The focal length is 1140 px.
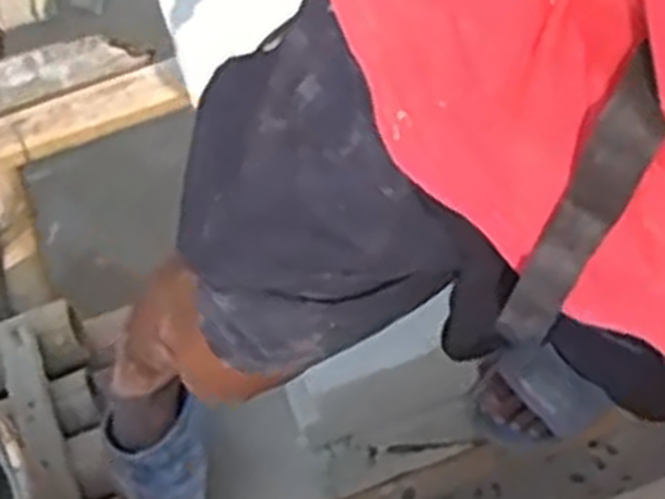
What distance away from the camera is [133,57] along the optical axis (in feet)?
4.70

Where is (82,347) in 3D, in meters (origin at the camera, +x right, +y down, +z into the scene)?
(-0.272, 0.108, 1.260)

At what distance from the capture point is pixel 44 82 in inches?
56.02

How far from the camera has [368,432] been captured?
3.990ft

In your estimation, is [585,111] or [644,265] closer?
[585,111]

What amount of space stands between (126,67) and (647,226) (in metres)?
1.09

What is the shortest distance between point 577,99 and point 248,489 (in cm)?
90.9

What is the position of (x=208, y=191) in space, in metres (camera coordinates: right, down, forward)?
(-0.062, -0.029, 0.575)

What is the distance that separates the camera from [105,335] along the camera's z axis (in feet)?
4.32

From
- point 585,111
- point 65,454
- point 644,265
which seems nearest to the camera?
point 585,111

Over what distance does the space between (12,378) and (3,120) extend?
361 millimetres

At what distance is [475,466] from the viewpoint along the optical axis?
123.5 cm

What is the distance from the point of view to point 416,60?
486 millimetres

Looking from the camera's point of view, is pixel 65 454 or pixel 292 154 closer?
pixel 292 154

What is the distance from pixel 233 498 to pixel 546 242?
0.83 metres

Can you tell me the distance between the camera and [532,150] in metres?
0.45

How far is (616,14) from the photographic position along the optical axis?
382 millimetres

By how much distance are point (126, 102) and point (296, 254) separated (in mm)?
872

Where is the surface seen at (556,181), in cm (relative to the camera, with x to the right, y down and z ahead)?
(8.9, -2.7, 44.9)

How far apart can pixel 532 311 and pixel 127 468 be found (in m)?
0.68

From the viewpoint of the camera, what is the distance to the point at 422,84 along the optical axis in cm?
48.8

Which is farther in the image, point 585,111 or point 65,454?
point 65,454

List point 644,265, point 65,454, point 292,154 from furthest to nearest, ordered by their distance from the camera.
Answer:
point 65,454
point 292,154
point 644,265
